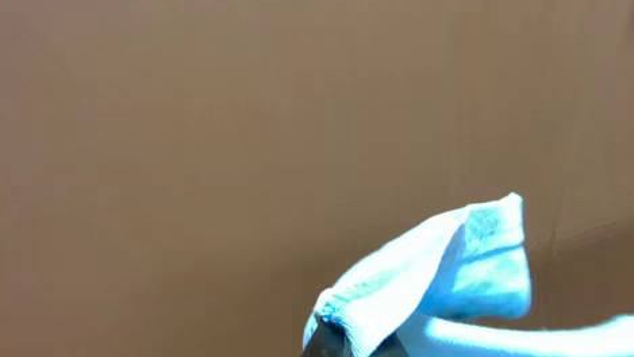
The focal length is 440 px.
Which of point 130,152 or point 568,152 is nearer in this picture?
point 130,152

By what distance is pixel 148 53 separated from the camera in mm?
326

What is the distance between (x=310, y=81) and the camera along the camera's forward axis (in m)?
0.36

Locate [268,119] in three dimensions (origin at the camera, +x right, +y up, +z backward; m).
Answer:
(-0.039, 0.049, -0.369)

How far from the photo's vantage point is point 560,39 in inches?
14.81

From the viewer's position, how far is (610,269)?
1.886 ft

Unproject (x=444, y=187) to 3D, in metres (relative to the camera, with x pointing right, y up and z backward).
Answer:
(0.131, -0.009, -0.442)

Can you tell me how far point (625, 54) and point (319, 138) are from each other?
0.31 metres

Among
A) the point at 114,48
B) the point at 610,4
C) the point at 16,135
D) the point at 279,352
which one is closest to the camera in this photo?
the point at 114,48

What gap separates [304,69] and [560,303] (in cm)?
50.6

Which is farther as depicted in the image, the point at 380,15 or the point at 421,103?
the point at 421,103

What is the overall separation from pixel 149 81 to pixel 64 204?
0.435 ft

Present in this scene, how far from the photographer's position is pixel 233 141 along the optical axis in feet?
1.23

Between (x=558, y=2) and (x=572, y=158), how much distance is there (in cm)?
17.9

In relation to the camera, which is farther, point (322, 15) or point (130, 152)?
point (130, 152)

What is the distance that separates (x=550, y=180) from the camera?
467 millimetres

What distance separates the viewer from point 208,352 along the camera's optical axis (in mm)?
512

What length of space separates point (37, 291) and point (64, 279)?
0.089ft

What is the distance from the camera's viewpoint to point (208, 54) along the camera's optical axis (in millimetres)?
333

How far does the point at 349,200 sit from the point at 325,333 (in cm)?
35.4

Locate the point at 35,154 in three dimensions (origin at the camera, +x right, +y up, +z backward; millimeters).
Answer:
(-213, 18, -354)

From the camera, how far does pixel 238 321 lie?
1.617ft

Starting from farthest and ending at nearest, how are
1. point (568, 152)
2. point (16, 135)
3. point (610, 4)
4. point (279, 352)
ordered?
point (279, 352)
point (568, 152)
point (610, 4)
point (16, 135)
